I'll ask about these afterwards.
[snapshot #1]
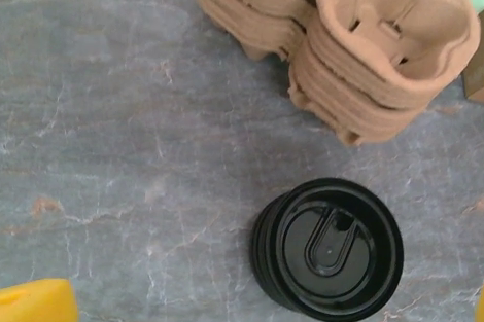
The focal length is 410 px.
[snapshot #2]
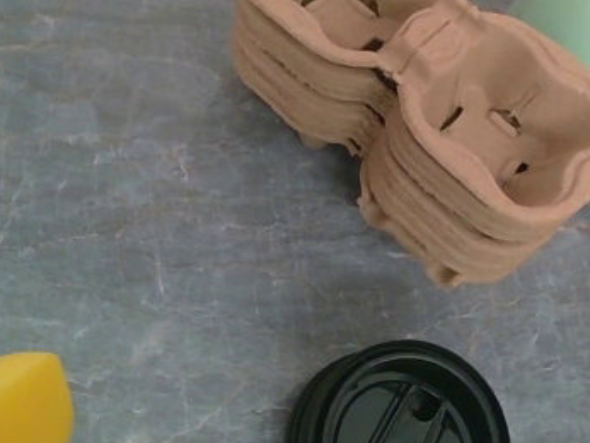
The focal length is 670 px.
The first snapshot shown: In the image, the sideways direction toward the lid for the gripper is right.
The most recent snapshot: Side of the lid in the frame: right.
